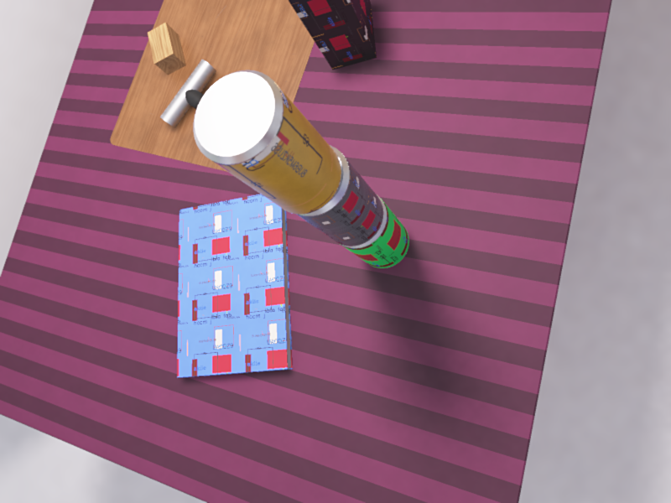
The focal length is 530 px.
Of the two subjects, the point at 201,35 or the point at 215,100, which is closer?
the point at 215,100

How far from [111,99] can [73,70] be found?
121 millimetres

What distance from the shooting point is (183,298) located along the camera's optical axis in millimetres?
738

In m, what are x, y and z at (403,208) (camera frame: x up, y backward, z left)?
(0.055, -0.675, -0.087)

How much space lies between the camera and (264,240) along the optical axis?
715mm

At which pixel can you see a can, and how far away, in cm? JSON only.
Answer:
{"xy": [266, 142], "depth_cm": 33.0}

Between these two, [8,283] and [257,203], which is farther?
[8,283]

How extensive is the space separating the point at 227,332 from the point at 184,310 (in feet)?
0.251

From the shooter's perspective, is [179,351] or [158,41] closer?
[179,351]

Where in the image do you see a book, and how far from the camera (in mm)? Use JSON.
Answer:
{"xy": [233, 288], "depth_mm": 715}

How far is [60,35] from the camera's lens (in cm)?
119.0

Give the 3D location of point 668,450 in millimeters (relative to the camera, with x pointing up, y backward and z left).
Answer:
(-422, -1119, -707)

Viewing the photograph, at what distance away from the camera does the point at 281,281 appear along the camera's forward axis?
2.273ft

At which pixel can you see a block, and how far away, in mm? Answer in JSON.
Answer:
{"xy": [166, 49], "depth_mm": 827}

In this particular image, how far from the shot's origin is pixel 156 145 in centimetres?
83.7

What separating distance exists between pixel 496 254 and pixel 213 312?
0.377 meters

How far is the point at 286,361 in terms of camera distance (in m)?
0.666

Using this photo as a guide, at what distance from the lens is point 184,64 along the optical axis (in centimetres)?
84.8

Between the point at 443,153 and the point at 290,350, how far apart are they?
319mm

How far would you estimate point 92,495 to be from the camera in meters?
1.569
